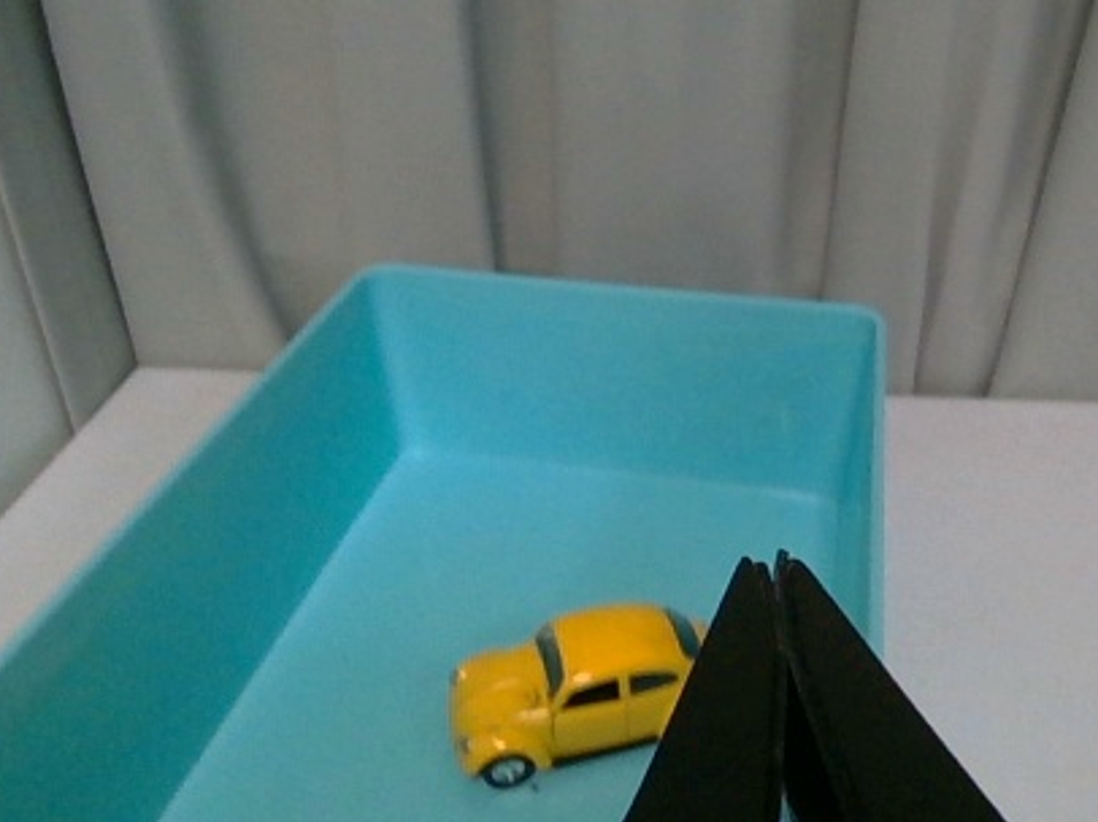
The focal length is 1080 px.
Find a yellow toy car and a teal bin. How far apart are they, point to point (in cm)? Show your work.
Yellow toy car: at (590, 688), depth ≈ 36.1 cm
Teal bin: at (201, 771), depth ≈ 37.9 cm
Offset across the image ≈ 14.4 cm
Depth offset = 37.9 - 36.1 = 1.8 cm
Straight-line distance = sqrt(offset across the image^2 + depth offset^2) = sqrt(14.4^2 + 1.8^2) = 14.5 cm
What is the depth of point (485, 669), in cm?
37.7
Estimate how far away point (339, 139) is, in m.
0.513
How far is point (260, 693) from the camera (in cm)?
41.1
